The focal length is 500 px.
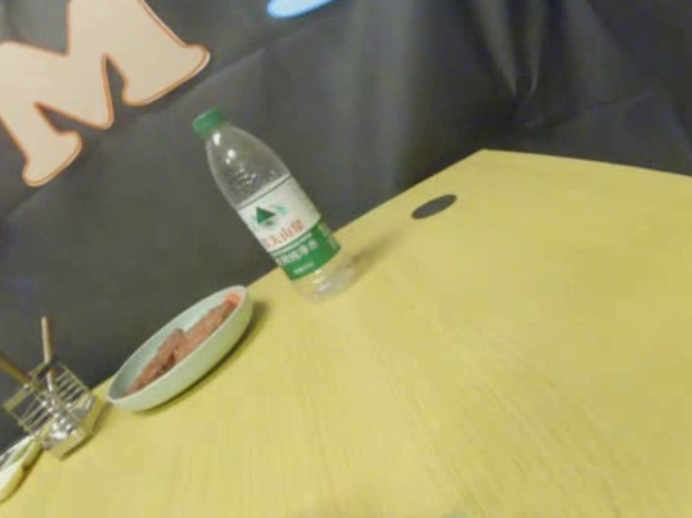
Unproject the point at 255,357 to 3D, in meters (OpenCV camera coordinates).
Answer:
(-0.085, 0.103, 0.453)

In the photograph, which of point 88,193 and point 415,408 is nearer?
point 415,408

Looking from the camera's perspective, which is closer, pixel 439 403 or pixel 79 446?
pixel 439 403

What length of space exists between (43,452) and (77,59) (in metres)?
0.71

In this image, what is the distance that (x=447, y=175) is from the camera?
74.2cm

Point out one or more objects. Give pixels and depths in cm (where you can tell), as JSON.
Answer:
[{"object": "green-rimmed dish", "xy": [181, 348], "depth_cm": 52.3}, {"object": "small plate", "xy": [0, 478], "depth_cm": 53.1}, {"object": "wire rack", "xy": [48, 402]}, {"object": "water bottle", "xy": [276, 207]}, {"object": "wooden table", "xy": [689, 396], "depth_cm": 15.9}]

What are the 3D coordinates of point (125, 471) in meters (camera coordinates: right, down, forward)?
(-0.203, 0.206, 0.380)

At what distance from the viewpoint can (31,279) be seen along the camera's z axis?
0.78 meters

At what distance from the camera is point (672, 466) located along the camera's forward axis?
13.4 cm

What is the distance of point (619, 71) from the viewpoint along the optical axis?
70.1cm

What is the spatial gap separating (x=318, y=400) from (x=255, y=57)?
2.186 feet

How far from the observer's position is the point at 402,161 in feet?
2.57

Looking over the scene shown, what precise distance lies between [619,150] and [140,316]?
0.88m

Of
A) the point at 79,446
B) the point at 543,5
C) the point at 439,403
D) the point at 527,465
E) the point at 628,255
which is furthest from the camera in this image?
the point at 543,5

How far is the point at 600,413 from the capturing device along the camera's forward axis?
17.9 cm

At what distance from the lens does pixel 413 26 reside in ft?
2.36

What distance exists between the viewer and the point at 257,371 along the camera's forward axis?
0.42m

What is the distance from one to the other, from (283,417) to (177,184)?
0.58m
